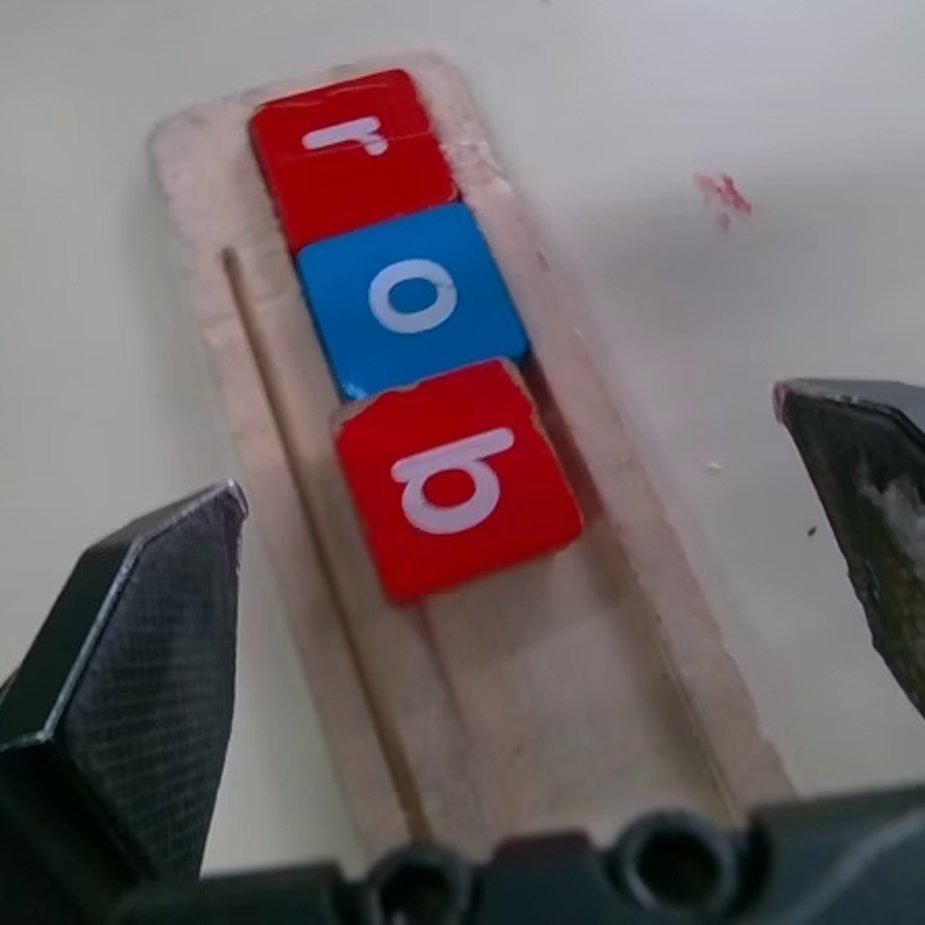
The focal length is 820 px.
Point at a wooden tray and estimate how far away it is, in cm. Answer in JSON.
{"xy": [565, 692], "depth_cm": 11.5}
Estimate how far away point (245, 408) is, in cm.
12.3
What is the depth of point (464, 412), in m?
0.12
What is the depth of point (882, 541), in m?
0.08
